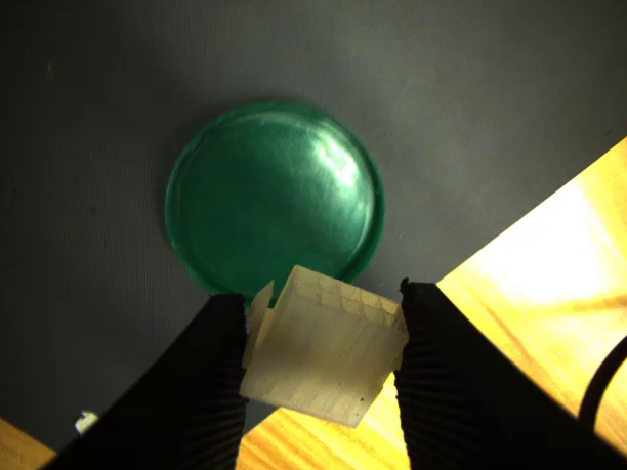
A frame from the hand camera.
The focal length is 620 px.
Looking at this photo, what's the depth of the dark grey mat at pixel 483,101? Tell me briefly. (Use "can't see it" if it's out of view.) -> Around 19.8 cm.
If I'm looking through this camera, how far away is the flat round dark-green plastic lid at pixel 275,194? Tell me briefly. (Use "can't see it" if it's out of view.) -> Looks like 19.7 cm.
